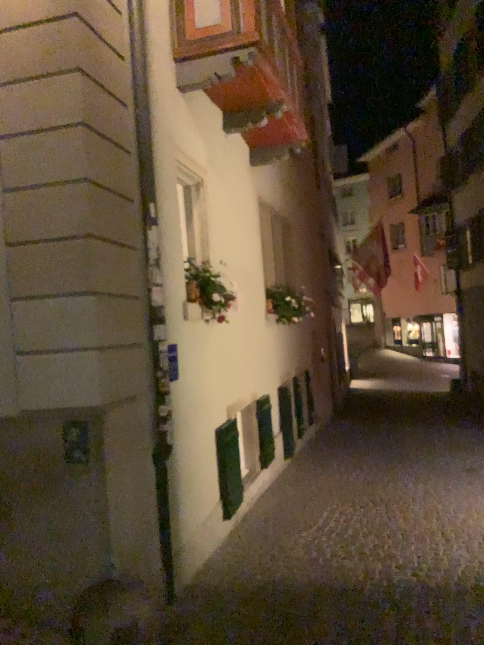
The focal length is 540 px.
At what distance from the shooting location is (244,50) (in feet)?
14.9

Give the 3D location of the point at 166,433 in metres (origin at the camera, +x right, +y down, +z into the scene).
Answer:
(-0.52, 0.82, 3.77)

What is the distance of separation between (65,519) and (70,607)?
49 centimetres

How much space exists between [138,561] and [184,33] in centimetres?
404

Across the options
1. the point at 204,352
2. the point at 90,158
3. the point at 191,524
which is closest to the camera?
the point at 90,158

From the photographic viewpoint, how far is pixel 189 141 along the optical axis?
470 centimetres

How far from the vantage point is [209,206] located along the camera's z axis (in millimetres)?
4949

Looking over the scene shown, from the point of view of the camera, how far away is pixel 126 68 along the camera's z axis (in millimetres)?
3641

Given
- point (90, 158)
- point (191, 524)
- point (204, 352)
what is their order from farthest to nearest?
1. point (204, 352)
2. point (191, 524)
3. point (90, 158)

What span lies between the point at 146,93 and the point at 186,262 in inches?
51.9

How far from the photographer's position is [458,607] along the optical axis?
11.2 ft

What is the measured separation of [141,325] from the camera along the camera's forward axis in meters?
3.54

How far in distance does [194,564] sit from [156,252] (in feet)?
8.00

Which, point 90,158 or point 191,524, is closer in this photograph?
point 90,158

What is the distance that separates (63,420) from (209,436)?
2.06 metres

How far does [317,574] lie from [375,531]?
1.00 meters

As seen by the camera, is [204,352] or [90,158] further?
[204,352]

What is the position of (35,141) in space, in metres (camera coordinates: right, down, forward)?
(-1.19, -1.01, 3.14)

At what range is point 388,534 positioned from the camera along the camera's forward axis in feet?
15.4

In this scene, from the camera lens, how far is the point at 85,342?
305 centimetres

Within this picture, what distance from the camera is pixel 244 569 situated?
411 centimetres

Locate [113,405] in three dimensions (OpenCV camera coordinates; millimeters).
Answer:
(-770, 545, 3275)

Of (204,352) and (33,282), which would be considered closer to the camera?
(33,282)
